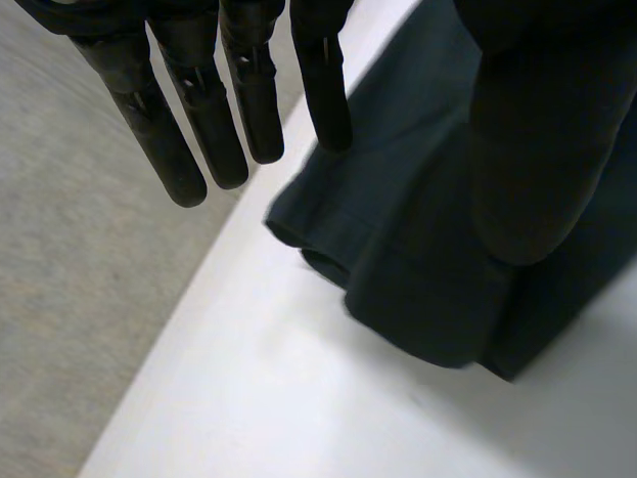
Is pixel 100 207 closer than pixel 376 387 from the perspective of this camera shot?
No

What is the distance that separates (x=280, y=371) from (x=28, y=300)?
1.464 ft

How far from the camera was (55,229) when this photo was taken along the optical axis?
0.554 metres

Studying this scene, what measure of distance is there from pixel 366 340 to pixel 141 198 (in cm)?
48.6

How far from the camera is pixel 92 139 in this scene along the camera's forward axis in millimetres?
570

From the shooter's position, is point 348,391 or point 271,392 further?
point 271,392

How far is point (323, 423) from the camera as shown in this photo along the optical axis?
8.87 inches

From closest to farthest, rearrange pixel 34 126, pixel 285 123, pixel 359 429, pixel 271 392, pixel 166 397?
pixel 359 429 → pixel 271 392 → pixel 166 397 → pixel 34 126 → pixel 285 123

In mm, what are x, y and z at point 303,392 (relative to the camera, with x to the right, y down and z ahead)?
(-10, 98, 256)

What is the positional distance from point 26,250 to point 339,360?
19.92 inches

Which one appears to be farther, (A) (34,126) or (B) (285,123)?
(B) (285,123)

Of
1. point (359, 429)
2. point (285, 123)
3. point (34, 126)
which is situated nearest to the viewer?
point (359, 429)

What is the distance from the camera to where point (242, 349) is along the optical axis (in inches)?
14.12

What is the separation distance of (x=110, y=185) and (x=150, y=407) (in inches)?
12.48

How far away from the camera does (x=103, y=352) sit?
0.589 metres

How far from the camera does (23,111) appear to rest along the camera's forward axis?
0.531 metres

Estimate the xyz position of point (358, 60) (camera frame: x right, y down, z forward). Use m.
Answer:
(0.054, -0.240, 0.539)

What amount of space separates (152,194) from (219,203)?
0.337 feet

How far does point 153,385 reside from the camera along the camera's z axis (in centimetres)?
51.1

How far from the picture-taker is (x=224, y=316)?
17.28 inches

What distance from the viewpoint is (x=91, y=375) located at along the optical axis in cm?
58.3

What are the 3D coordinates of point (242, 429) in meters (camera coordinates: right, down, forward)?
(-0.055, 0.138, 0.288)

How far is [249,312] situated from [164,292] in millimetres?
294
